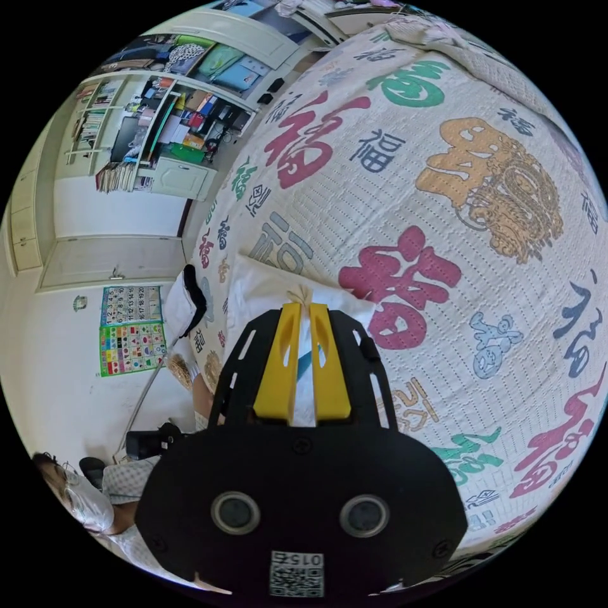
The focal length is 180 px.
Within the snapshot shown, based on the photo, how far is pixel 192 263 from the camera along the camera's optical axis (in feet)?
1.82

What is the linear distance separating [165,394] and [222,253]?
140.9 centimetres

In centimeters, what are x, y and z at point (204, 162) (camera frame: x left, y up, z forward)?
(109.8, 160.4, 138.3)

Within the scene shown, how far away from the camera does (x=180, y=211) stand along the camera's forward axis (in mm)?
1934

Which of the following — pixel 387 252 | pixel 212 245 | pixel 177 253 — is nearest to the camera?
pixel 387 252

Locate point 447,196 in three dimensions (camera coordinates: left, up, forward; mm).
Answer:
(-144, 112, 123)

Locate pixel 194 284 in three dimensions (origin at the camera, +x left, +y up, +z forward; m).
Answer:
(0.369, 0.080, 0.526)

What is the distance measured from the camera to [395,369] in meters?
0.17

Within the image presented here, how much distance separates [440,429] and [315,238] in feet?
0.93

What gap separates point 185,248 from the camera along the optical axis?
2.07 metres

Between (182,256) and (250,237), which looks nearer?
(250,237)

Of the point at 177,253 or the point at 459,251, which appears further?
the point at 177,253

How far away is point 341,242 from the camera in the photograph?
0.670 feet

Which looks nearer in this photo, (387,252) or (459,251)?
(459,251)

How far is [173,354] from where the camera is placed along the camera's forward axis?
105.1cm

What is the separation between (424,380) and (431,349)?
35mm

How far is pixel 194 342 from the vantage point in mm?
593

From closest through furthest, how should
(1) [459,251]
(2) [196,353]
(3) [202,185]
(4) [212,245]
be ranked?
(1) [459,251]
(4) [212,245]
(2) [196,353]
(3) [202,185]

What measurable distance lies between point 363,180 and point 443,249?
0.401 ft

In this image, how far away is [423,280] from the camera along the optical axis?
15.1cm

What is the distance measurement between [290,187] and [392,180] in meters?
0.16

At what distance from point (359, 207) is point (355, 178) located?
0.136 feet

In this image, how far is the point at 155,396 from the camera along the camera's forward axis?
100.7 centimetres
